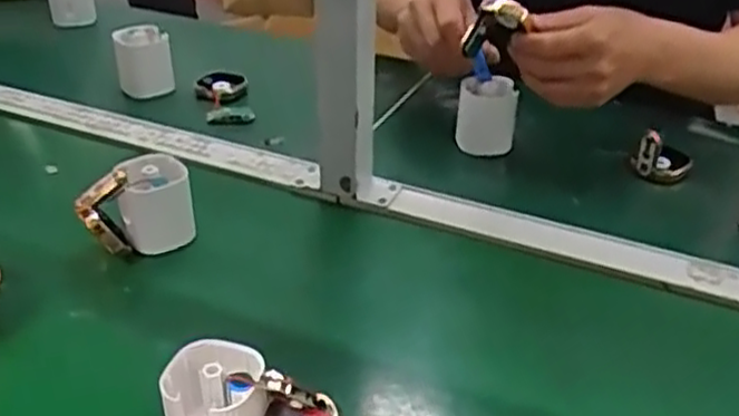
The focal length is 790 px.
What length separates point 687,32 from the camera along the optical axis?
76.1 cm

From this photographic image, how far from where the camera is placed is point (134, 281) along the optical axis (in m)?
0.662

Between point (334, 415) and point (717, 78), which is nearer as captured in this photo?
point (334, 415)

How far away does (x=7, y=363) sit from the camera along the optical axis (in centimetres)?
58.2

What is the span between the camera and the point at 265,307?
2.031 feet

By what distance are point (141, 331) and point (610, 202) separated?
45.0 centimetres

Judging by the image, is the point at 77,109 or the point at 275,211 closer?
the point at 275,211

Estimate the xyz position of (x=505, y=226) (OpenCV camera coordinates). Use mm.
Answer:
(121, 17, 702)

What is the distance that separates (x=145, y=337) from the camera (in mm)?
594

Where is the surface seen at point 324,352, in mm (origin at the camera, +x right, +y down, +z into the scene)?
(-35, 112, 602)

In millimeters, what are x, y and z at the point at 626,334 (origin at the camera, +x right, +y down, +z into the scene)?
(200, 98, 603)

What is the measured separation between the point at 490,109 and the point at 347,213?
0.185 metres

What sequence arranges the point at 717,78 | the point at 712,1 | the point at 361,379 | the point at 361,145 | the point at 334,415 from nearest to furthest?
1. the point at 334,415
2. the point at 361,379
3. the point at 361,145
4. the point at 717,78
5. the point at 712,1

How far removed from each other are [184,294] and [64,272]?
12.5 cm

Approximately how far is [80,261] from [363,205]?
25.5cm

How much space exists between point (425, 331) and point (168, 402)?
0.234m

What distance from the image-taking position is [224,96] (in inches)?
36.52

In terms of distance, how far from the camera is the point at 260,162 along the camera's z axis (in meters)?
0.784

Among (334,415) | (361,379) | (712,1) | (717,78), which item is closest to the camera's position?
(334,415)

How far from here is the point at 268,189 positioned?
2.492 ft

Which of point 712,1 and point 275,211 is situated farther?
point 712,1

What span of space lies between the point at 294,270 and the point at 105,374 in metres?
0.172

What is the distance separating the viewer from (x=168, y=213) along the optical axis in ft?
2.148
